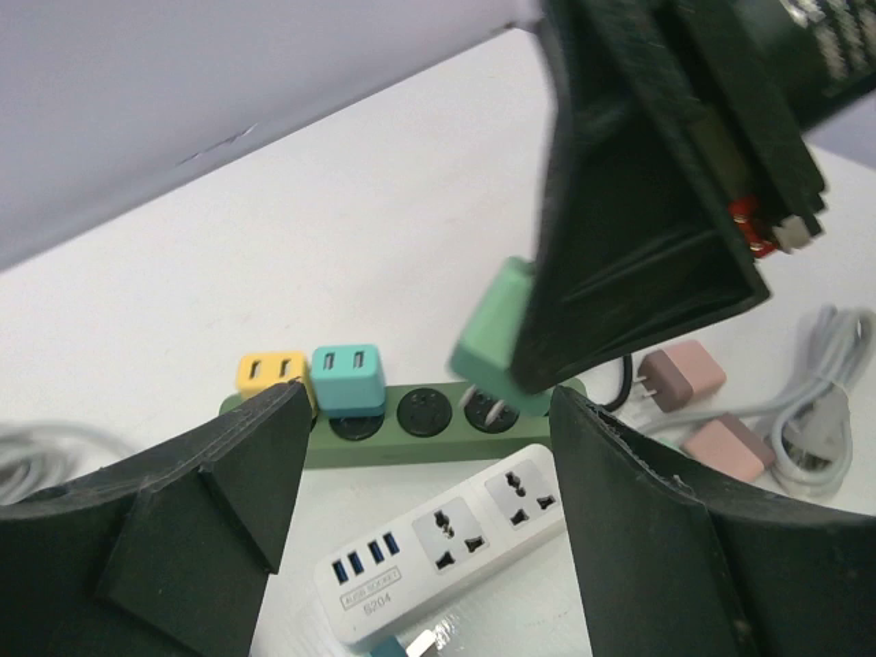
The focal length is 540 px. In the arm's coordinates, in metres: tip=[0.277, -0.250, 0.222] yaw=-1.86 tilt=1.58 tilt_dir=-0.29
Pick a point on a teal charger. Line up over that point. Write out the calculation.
Teal charger: pixel (348, 379)
Where the gripper would land: (439, 575)
Gap right in the image ≈ -0.054 m
Gap up in the image ≈ 0.096 m
Image right, in the arm's axes = (cos(yaw), sin(yaw)) = (cos(-1.86), sin(-1.86)) = (-0.285, -0.958)
Image up, in the arm's axes = (-sin(yaw), cos(yaw)) = (0.958, -0.285)
Move = gap right · image right + gap up · image up = -0.054 · (-0.285, -0.958) + 0.096 · (0.958, -0.285) = (0.107, 0.024) m
Goal = tip + move = (0.277, -0.250) + (0.107, 0.024) = (0.384, -0.226) m
Length of the move = √(0.107² + 0.024²) = 0.110 m
Lined up to begin with (within 0.02 m)? 0.110 ≥ 0.02, so no
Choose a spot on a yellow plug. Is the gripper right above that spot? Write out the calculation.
Yellow plug: pixel (260, 370)
Where the gripper would land: (439, 575)
Gap right in the image ≈ -0.106 m
Gap up in the image ≈ 0.101 m
Image right, in the arm's axes = (cos(yaw), sin(yaw)) = (cos(-1.86), sin(-1.86)) = (-0.285, -0.958)
Image up, in the arm's axes = (-sin(yaw), cos(yaw)) = (0.958, -0.285)
Move = gap right · image right + gap up · image up = -0.106 · (-0.285, -0.958) + 0.101 · (0.958, -0.285) = (0.127, 0.073) m
Goal = tip + move = (0.277, -0.250) + (0.127, 0.073) = (0.404, -0.177) m
Length of the move = √(0.127² + 0.073²) = 0.146 m
Lined up (within 0.02 m)? 0.146 ≥ 0.02, so no
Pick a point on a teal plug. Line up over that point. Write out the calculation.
Teal plug: pixel (485, 348)
Where the gripper would land: (439, 575)
Gap right in the image ≈ 0.018 m
Gap up in the image ≈ 0.033 m
Image right, in the arm's axes = (cos(yaw), sin(yaw)) = (cos(-1.86), sin(-1.86)) = (-0.285, -0.958)
Image up, in the arm's axes = (-sin(yaw), cos(yaw)) = (0.958, -0.285)
Move = gap right · image right + gap up · image up = 0.018 · (-0.285, -0.958) + 0.033 · (0.958, -0.285) = (0.026, -0.027) m
Goal = tip + move = (0.277, -0.250) + (0.026, -0.027) = (0.303, -0.277) m
Length of the move = √(0.026² + (-0.027)²) = 0.037 m
Lined up to begin with (within 0.02 m)? 0.037 ≥ 0.02, so no
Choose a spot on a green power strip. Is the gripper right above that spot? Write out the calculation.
Green power strip: pixel (460, 441)
Where the gripper would land: (439, 575)
Gap right in the image ≈ 0.012 m
Gap up in the image ≈ 0.081 m
Image right, in the arm's axes = (cos(yaw), sin(yaw)) = (cos(-1.86), sin(-1.86)) = (-0.285, -0.958)
Image up, in the arm's axes = (-sin(yaw), cos(yaw)) = (0.958, -0.285)
Move = gap right · image right + gap up · image up = 0.012 · (-0.285, -0.958) + 0.081 · (0.958, -0.285) = (0.074, -0.035) m
Goal = tip + move = (0.277, -0.250) + (0.074, -0.035) = (0.351, -0.285) m
Length of the move = √(0.074² + (-0.035)²) = 0.082 m
Lined up (within 0.02 m)? 0.082 ≥ 0.02, so no
